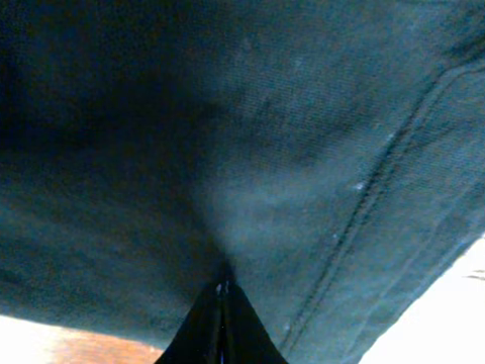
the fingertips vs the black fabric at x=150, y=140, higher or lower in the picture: lower
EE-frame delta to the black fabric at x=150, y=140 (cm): 1.9 to the left, 4.4 up, 1.3 forward
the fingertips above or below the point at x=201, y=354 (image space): above
